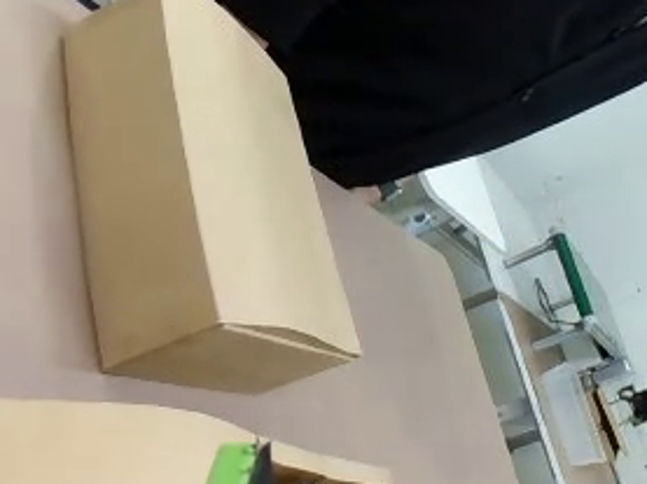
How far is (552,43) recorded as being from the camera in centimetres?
79.6

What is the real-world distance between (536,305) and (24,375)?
7.562 ft

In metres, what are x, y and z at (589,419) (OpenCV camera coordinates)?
(0.798, 0.546, 2.449)

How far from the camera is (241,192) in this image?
52.2cm

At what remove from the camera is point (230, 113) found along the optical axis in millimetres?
548

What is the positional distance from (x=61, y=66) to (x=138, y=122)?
9.9 centimetres

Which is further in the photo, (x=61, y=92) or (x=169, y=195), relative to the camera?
(x=61, y=92)

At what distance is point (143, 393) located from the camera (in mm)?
513

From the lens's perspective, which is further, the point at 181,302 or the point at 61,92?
the point at 61,92

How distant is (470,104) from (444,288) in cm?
45.0

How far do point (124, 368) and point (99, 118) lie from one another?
153 millimetres

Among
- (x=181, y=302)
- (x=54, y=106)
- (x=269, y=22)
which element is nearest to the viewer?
(x=181, y=302)

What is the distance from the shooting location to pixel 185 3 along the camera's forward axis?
544mm

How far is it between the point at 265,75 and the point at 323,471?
0.955 ft

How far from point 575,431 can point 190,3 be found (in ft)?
6.686

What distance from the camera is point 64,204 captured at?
50.5 centimetres

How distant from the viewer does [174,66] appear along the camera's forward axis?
19.66 inches

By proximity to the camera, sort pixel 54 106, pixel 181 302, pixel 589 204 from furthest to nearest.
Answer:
pixel 589 204, pixel 54 106, pixel 181 302

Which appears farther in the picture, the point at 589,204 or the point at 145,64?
the point at 589,204

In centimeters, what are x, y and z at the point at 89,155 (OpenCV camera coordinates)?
(-14.6, -5.2, 51.2)

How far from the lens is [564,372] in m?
2.366

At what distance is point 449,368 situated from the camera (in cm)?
111.5

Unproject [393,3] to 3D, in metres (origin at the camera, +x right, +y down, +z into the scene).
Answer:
(0.064, -0.231, 0.800)
